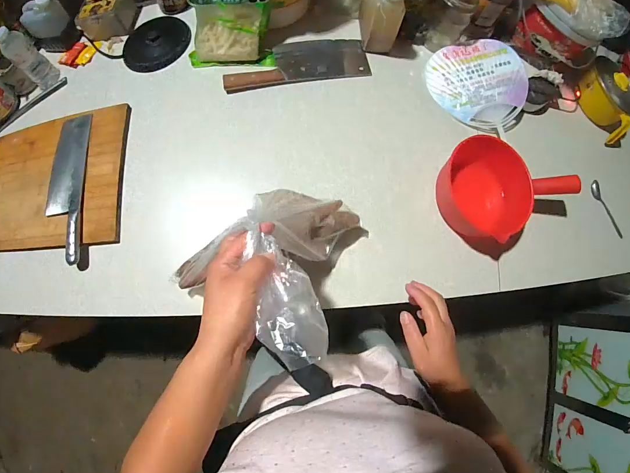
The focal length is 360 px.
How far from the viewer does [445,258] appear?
61.0cm

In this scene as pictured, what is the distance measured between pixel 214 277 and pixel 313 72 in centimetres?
49.2

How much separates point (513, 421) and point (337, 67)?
156.5cm

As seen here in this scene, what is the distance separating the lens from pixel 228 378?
30.3cm

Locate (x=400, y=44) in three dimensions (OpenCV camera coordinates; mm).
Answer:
(184, -408, 665)

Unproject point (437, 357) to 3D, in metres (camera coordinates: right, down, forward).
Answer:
(0.154, 0.150, 0.410)

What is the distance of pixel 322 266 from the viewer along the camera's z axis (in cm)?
60.0

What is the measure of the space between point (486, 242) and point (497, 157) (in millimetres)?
159

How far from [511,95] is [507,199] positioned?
225 mm

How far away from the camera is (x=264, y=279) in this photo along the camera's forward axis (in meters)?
0.325

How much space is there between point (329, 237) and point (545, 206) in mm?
474

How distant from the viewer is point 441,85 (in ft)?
2.132

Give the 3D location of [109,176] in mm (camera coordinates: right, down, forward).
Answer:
(-377, -114, 571)

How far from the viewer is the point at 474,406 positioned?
0.390 m

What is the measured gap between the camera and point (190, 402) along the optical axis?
276 mm

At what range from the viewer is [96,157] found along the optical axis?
57.7cm

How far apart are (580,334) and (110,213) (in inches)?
62.20

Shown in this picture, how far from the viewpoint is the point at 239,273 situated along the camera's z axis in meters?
0.316
